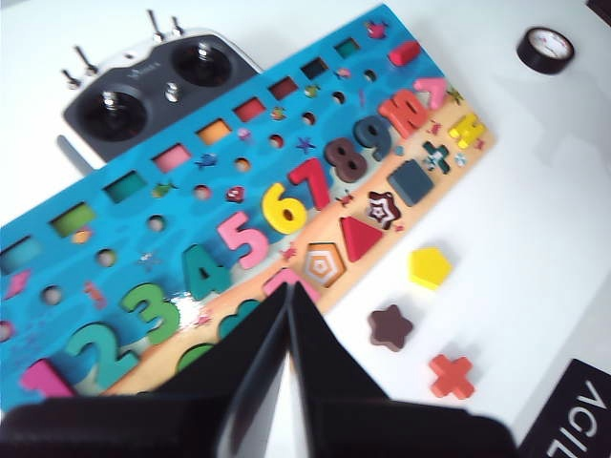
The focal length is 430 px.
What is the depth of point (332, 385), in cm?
8.3
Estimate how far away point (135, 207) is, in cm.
29.7
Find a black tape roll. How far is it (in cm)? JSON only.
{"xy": [546, 49], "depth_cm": 51.9}
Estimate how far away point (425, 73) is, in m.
0.42
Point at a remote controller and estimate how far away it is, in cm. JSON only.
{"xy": [144, 91], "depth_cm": 34.2}
